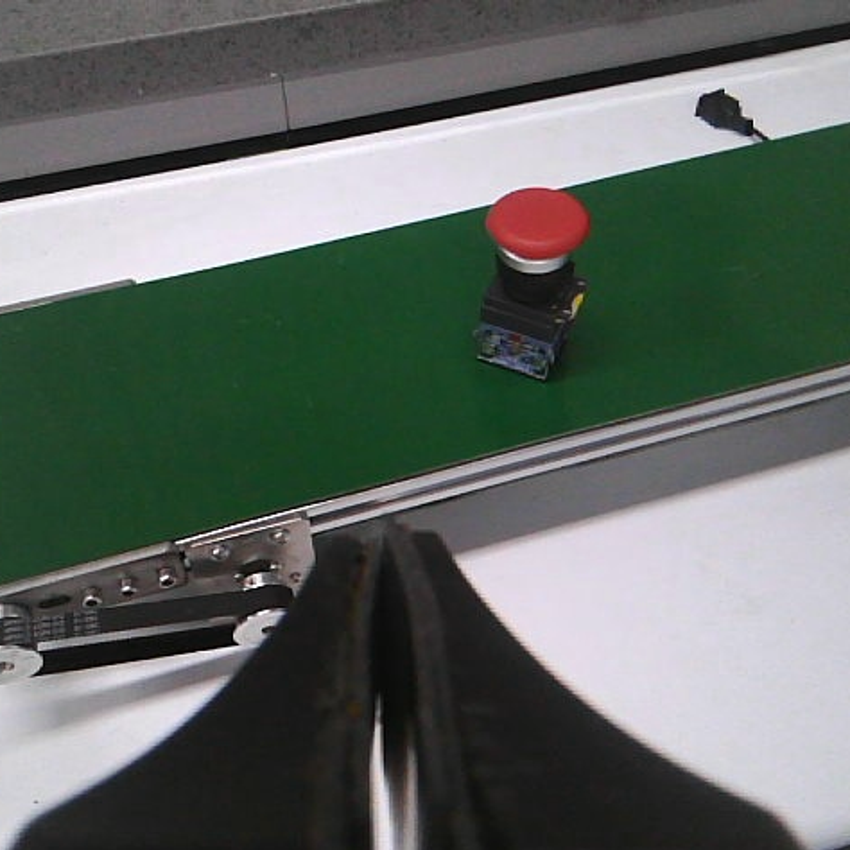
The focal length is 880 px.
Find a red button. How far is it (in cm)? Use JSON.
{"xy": [537, 223], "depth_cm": 32.2}
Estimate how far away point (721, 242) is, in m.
0.43
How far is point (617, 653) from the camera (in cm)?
37.2
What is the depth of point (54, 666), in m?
0.33
